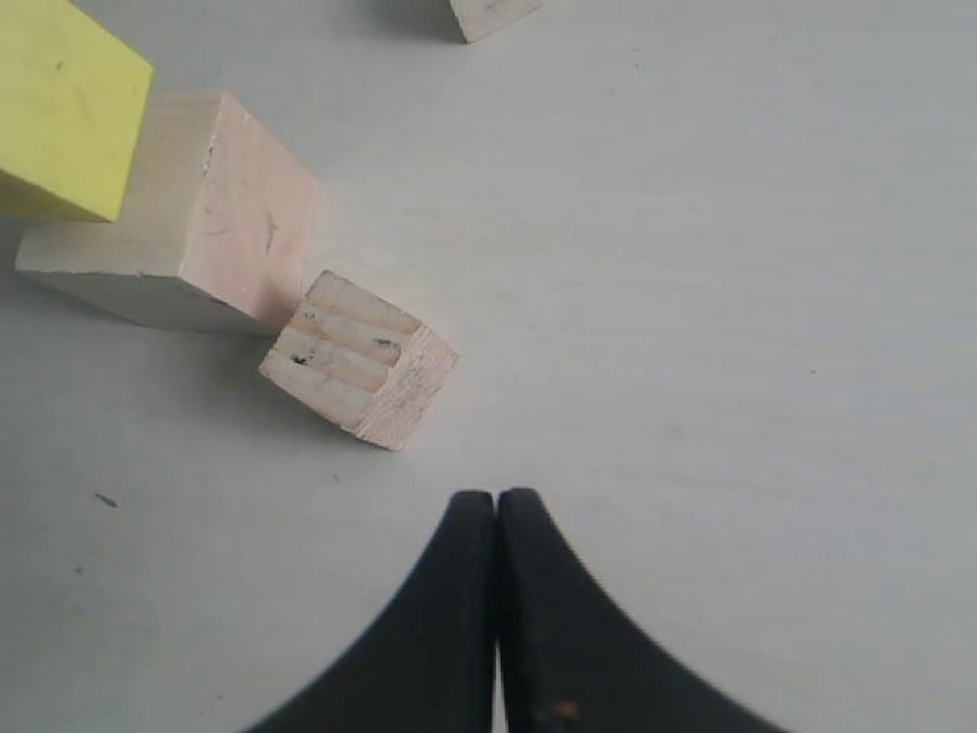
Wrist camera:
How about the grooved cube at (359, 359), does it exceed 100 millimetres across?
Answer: no
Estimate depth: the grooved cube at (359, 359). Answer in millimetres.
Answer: 285 millimetres
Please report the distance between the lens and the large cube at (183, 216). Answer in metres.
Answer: 0.286 metres
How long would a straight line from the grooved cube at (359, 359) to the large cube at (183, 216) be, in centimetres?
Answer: 8.6 centimetres
